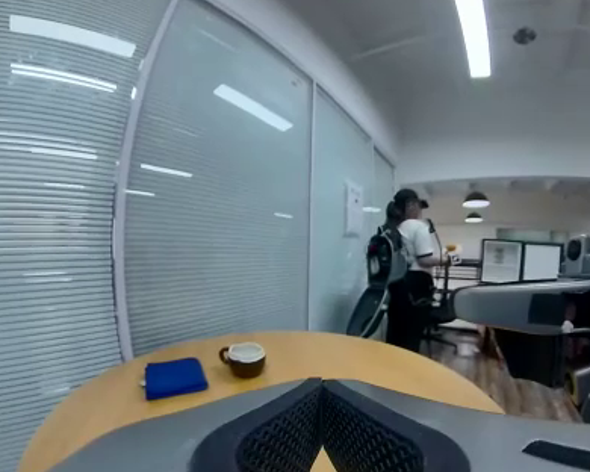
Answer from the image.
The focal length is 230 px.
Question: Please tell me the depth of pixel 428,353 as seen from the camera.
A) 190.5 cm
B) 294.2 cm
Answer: A)

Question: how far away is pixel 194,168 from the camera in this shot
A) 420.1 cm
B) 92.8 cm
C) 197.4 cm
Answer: B)

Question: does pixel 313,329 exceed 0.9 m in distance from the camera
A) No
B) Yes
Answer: B)

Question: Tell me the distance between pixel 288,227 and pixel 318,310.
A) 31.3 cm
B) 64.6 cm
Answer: B)

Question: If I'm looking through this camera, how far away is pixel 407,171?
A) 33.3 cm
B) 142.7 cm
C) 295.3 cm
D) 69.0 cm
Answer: C)

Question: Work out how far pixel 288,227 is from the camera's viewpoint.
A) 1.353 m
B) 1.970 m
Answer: A)

